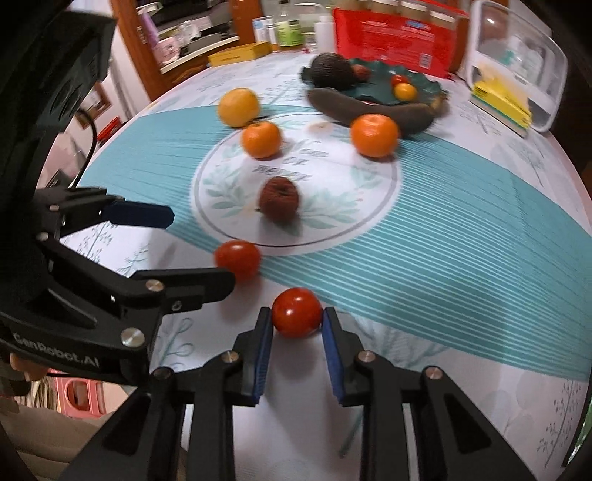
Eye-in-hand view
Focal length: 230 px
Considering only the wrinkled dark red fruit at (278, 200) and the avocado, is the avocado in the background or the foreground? The background
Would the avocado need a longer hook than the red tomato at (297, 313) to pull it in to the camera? Yes
